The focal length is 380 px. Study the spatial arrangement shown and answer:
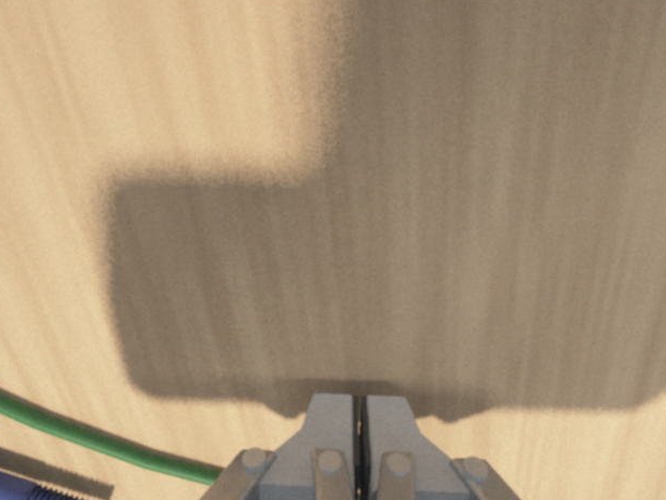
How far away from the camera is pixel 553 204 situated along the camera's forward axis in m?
0.085

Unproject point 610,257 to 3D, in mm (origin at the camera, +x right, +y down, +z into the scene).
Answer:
(64, 2, 89)

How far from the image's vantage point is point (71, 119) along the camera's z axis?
79 millimetres

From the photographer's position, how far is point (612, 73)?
0.074 m

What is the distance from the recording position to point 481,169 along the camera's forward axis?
0.082 m

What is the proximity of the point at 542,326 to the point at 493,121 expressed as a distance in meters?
0.053

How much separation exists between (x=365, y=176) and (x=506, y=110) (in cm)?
3.1

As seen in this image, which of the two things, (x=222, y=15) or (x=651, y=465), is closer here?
(x=222, y=15)

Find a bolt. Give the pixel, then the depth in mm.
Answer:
(24, 490), 112 mm

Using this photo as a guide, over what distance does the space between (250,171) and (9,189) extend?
0.055 meters

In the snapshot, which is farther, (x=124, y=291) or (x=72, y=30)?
(x=124, y=291)

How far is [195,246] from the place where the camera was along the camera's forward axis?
9.0cm

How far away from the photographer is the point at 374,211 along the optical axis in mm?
86

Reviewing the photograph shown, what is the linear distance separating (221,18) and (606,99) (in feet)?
0.251

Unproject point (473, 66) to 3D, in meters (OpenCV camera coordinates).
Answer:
(0.027, -0.036, 0.074)

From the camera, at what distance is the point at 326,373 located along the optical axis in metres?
0.104

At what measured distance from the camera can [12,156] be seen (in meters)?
0.083
